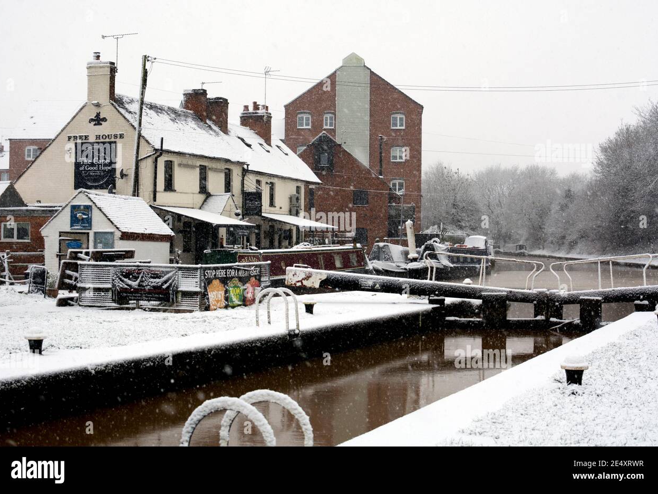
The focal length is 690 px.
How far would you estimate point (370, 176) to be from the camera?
159ft

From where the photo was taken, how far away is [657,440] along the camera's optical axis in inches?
211

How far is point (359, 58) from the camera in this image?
50.8 m

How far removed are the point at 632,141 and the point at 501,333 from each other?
40.3 meters

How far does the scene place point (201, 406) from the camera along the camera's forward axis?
400cm

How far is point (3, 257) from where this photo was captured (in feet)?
82.4

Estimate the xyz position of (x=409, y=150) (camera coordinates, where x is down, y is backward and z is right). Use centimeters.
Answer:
(-750, -5326, 623)

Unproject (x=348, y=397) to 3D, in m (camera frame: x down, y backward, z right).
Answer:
(2.23, -10.20, 0.29)

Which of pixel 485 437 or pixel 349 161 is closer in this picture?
pixel 485 437

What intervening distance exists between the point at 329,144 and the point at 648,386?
138ft

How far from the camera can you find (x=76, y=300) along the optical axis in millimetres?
17579

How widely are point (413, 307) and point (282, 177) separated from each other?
943 inches

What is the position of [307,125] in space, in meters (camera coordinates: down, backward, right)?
(-9.38, -53.06, -1.69)

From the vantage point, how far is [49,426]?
7.97 m

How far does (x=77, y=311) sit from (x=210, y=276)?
10.7 feet

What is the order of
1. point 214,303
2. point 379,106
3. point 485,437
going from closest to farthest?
point 485,437 < point 214,303 < point 379,106

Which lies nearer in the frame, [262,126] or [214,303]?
[214,303]

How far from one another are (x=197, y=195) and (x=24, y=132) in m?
29.1

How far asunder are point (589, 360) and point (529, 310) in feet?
45.3

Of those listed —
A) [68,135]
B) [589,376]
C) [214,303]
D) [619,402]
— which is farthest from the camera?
[68,135]

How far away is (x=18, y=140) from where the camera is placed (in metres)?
53.9

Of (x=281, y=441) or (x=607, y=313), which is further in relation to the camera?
(x=607, y=313)

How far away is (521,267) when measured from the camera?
151 ft
